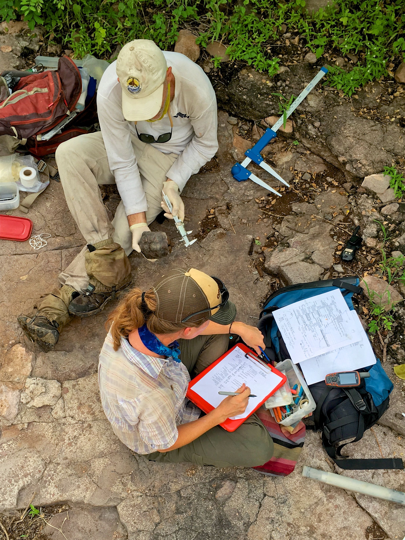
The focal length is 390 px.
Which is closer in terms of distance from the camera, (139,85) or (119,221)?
(139,85)

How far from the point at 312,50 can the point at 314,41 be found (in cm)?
7

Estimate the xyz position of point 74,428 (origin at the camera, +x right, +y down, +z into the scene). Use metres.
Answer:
(-0.90, 1.12, 2.76)

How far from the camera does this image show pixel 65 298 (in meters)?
2.99

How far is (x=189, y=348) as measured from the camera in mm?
2662

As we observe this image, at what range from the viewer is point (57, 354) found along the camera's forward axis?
2977mm

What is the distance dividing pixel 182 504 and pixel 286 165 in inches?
109

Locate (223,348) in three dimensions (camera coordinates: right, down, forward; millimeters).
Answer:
(148, 545, 2719)

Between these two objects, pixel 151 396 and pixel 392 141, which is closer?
pixel 151 396

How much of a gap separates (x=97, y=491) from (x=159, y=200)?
218cm

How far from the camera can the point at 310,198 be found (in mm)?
3369

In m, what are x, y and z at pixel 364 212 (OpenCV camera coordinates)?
(1.33, -0.47, 3.22)

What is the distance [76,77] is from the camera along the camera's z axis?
312 cm

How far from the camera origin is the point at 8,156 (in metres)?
3.40

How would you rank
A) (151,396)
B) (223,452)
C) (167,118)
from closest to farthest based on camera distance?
(151,396)
(223,452)
(167,118)

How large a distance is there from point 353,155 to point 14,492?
3.61 meters

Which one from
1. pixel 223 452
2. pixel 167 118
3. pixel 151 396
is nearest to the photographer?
pixel 151 396

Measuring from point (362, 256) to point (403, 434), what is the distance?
132 cm

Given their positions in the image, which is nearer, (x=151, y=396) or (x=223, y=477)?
(x=151, y=396)

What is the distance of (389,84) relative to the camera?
11.2 ft

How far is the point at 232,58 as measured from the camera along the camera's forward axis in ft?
11.4

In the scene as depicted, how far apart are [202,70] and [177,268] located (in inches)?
64.2

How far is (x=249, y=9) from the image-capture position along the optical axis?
139 inches
